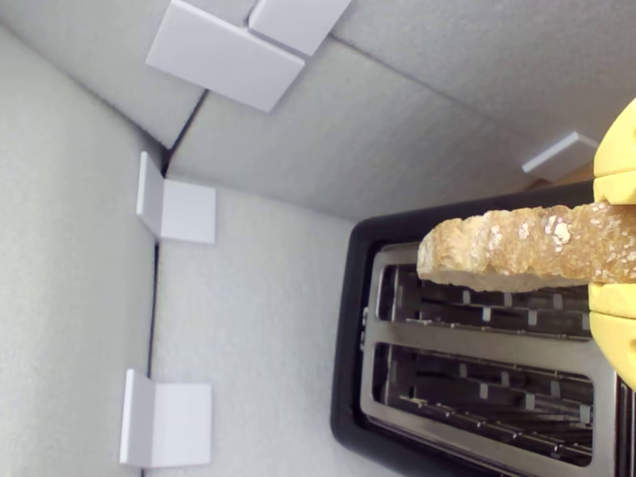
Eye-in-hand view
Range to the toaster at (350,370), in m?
It's 0.512 m away.
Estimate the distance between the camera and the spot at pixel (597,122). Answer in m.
0.560 m from the camera.
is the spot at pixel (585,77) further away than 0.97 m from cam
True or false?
False.
